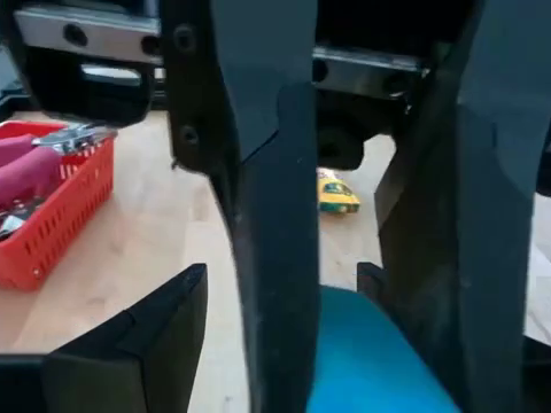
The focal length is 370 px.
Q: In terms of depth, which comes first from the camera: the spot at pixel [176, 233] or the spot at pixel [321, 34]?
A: The spot at pixel [321, 34]
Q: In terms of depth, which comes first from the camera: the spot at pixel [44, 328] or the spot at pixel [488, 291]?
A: The spot at pixel [488, 291]
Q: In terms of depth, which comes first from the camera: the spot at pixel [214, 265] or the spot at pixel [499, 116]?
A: The spot at pixel [499, 116]
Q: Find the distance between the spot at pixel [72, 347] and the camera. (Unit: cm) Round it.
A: Approximately 6 cm
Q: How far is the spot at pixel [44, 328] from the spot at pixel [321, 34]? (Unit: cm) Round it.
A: Approximately 23 cm
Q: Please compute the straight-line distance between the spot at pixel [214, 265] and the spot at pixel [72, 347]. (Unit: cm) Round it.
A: Approximately 21 cm
